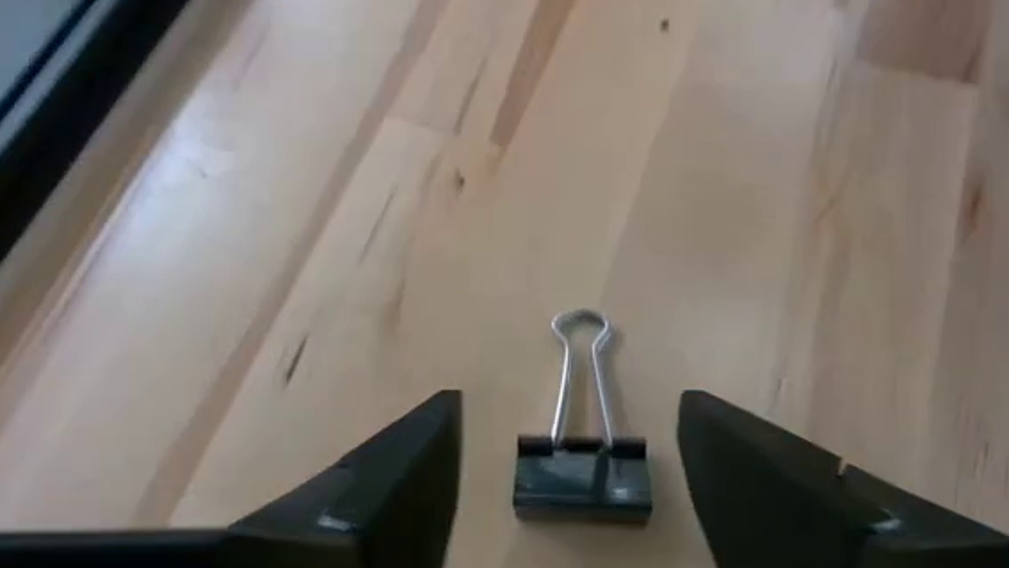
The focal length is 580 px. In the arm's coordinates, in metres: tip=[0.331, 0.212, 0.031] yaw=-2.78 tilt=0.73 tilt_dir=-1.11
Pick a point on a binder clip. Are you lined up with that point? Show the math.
Binder clip: at (581, 474)
Where the gripper would land if it went straight down: (585, 452)
Offset right in the image: about -0.001 m
Offset up in the image: about -0.005 m
Image right, in the arm's axes = (cos(yaw), sin(yaw)) = (cos(-2.78), sin(-2.78)) = (-0.935, -0.354)
Image up, in the arm's axes = (-sin(yaw), cos(yaw)) = (0.354, -0.935)
Move = offset right * image right + offset up * image up = -0.001 * (-0.935, -0.354) + (-0.005) * (0.354, -0.935) = (-0.001, 0.005) m
Goal = tip + move = (0.331, 0.212) + (-0.001, 0.005) = (0.330, 0.217) m
Distance to move = sqrt((-0.001)^2 + 0.005^2) = 0.005 m
Lined up (within 0.02 m)? 0.005 < 0.02, so yes
